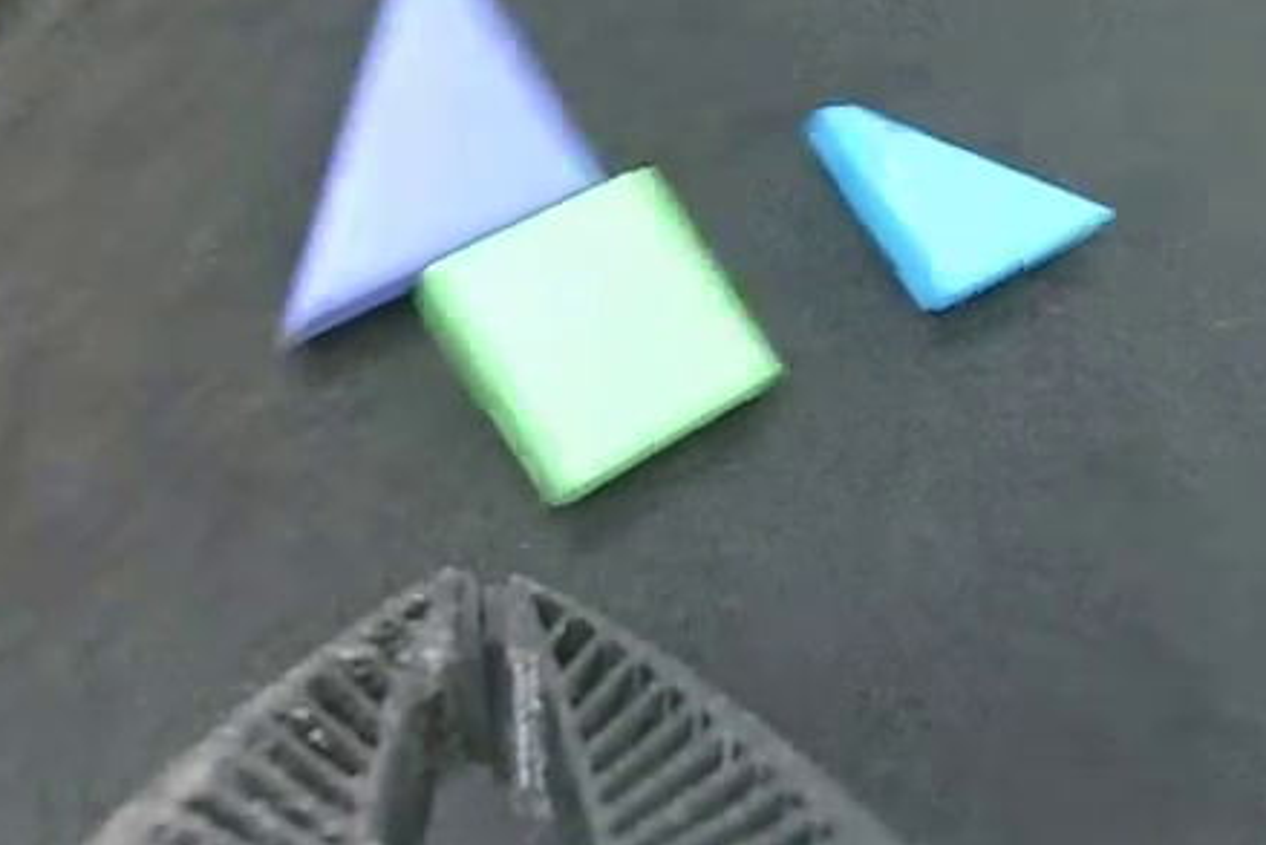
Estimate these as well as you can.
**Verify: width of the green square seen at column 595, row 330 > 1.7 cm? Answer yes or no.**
yes

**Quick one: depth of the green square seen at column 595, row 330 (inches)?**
7 in

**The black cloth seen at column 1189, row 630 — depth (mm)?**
191 mm

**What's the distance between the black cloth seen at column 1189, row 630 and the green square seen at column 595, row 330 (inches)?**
4 in

